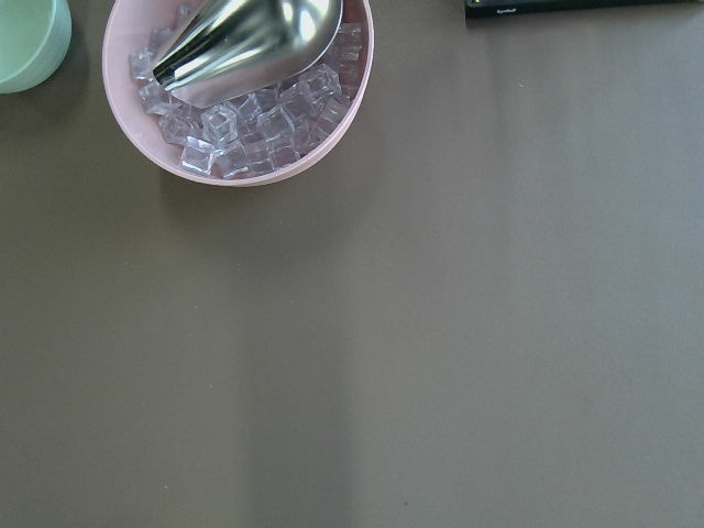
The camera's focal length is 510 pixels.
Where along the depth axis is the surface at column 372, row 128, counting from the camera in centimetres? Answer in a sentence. That's 44.3 cm.
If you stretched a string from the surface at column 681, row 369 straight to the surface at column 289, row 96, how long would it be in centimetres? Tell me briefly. Just about 37.3 cm.
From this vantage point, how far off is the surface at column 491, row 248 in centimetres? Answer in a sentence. The camera is 42.4 cm from the surface at column 491, row 248.
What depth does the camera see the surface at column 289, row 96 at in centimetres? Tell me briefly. Around 39.0 cm.
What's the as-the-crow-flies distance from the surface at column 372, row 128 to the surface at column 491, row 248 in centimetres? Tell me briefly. 14.5 cm or so.
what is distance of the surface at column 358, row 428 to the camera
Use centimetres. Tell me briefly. 42.3 cm from the camera.
